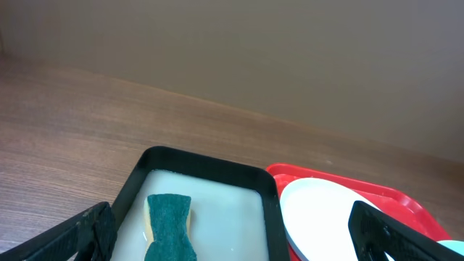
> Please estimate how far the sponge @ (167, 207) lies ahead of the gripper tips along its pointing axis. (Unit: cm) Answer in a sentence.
Along the tool axis, the sponge sits beyond the tool tip by 12.4 centimetres.
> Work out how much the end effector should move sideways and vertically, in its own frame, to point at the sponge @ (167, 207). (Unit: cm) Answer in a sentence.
To line the gripper up with the sponge @ (167, 207) in its own frame, it should move 7.1 centimetres left and 11.8 centimetres down.
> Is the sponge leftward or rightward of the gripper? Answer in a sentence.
The lateral correction needed for the sponge is to the left.
